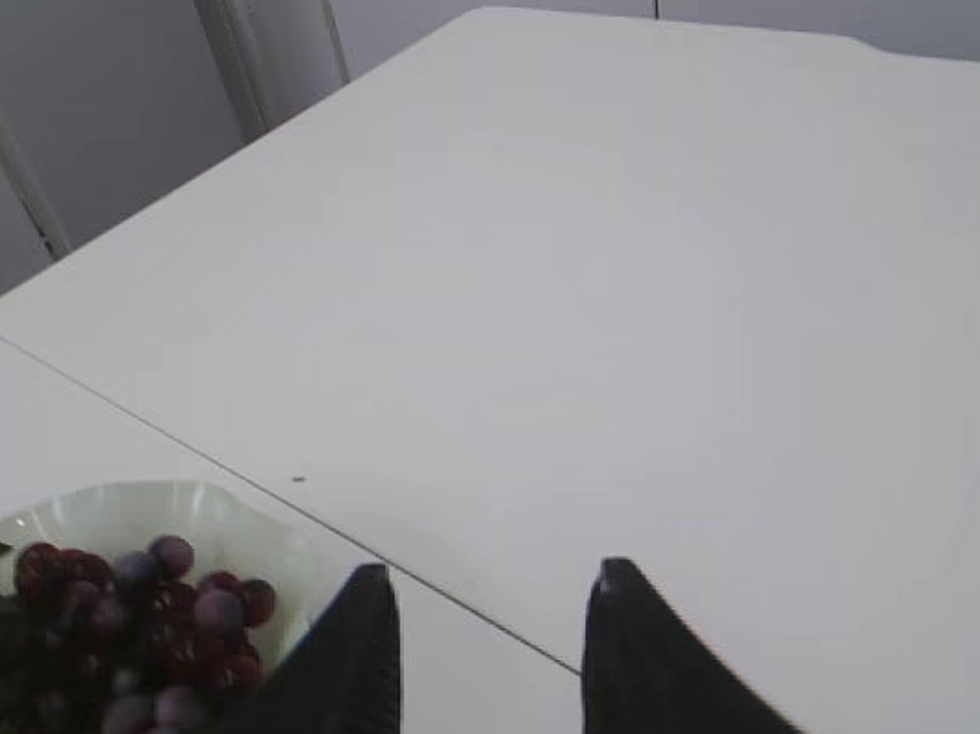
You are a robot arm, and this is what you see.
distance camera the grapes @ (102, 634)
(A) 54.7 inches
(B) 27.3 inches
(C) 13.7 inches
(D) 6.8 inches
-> (C) 13.7 inches
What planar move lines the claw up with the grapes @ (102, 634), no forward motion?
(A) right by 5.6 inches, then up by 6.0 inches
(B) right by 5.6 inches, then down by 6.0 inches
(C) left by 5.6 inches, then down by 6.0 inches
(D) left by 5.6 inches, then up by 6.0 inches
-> (C) left by 5.6 inches, then down by 6.0 inches
